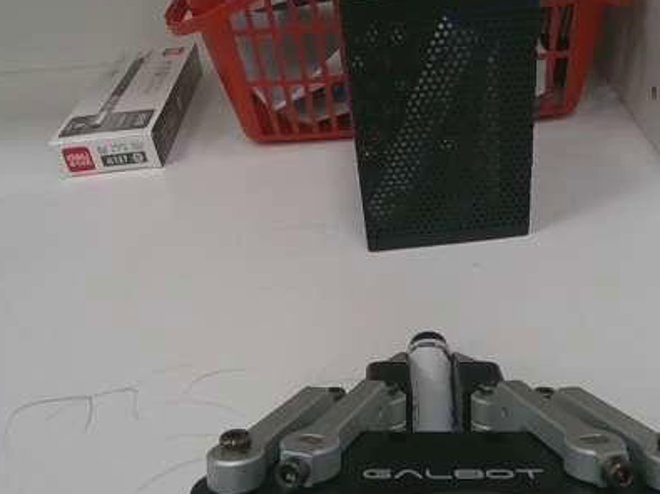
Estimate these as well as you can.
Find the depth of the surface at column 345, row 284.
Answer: 27.3 cm.
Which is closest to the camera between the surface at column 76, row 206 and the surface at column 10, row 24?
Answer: The surface at column 76, row 206.
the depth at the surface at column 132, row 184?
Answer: 36.6 cm.
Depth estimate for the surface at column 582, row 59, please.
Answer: 33.9 cm.
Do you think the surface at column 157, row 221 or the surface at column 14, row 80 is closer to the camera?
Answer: The surface at column 157, row 221.
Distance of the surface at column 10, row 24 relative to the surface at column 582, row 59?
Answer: 42.5 cm.
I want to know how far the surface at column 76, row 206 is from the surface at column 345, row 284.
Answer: 16.5 cm.
